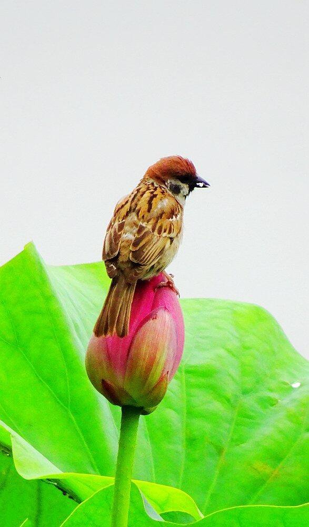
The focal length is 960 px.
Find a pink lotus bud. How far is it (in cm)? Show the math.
Location: (140, 350)
Opposite edges: (115, 404), (166, 277)
Size in pixels = √((166 − 115)² + (404 − 277)²) = 137 px
Actual size ≈ 9.0 cm
Distance = focal length × actual size ÷ size in pixels = 960 × 9.0 ÷ 137 = 63.1 cm
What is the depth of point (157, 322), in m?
0.641
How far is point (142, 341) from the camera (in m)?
0.636
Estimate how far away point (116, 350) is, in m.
0.633
